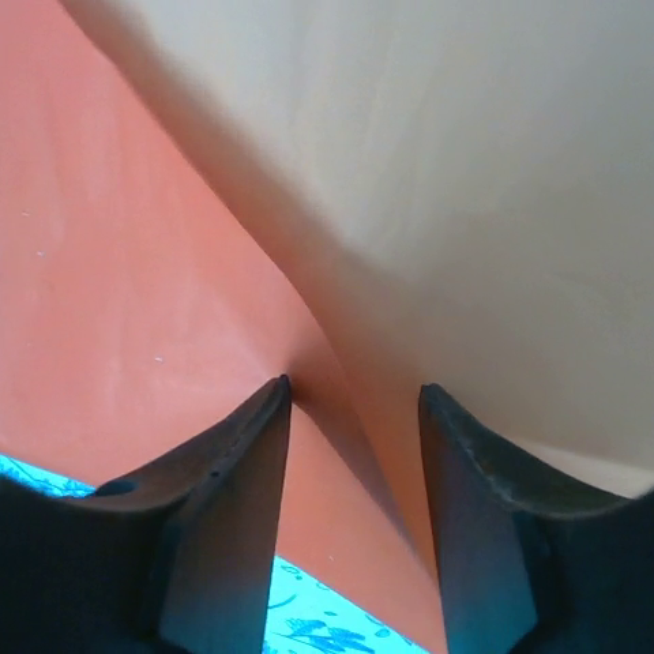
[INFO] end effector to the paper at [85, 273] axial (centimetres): 3.8
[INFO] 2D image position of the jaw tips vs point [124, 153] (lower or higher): lower
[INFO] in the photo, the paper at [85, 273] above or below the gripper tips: above
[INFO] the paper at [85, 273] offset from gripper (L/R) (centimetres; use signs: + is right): -8.5
